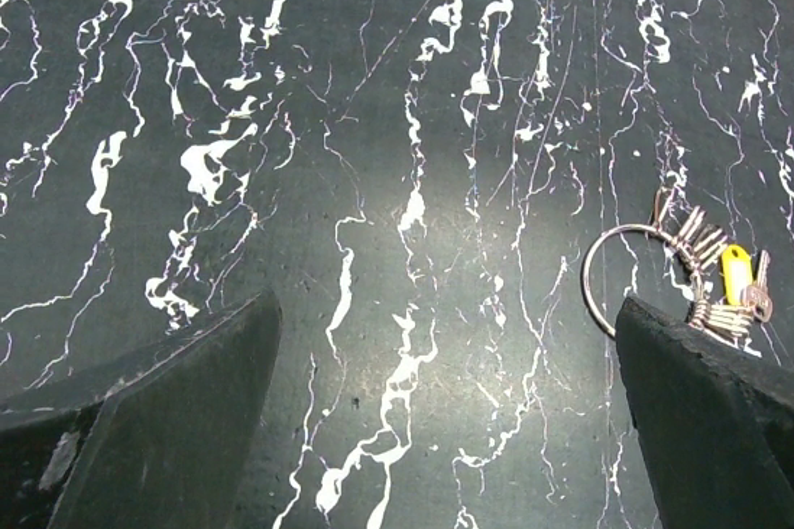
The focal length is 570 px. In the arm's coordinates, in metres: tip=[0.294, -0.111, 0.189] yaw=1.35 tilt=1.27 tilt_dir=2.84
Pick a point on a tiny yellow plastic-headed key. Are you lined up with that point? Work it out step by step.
Tiny yellow plastic-headed key: pixel (738, 262)
Going straight down, the gripper lands at: (375, 388)
Error right in the picture ≈ 0.240 m
Error up in the picture ≈ 0.090 m
Picture right, in the arm's axes = (cos(yaw), sin(yaw)) = (cos(1.35), sin(1.35)) = (0.219, 0.976)
Picture up, in the arm's axes = (-sin(yaw), cos(yaw)) = (-0.976, 0.219)
Move = error right × picture right + error up × picture up = 0.240 × (0.219, 0.976) + 0.090 × (-0.976, 0.219) = (-0.035, 0.254) m
New position = tip + move = (0.294, -0.111) + (-0.035, 0.254) = (0.259, 0.143) m
Length of the move = √((-0.035)² + 0.254²) = 0.256 m
Lined up (within 0.02 m)? 0.256 ≥ 0.02, so no
